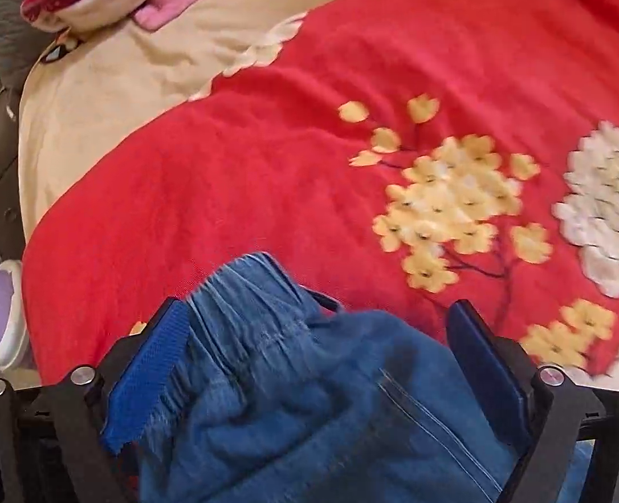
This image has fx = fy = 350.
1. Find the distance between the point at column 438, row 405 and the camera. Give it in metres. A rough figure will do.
around 0.11 m
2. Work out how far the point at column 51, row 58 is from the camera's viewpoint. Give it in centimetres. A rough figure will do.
around 43 cm
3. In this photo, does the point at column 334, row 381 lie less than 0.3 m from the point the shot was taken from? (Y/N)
Y
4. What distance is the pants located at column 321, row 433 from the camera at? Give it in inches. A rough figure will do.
around 4 in
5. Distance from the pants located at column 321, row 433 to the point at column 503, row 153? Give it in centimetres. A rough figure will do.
around 16 cm
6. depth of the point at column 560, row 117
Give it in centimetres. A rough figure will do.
around 16 cm
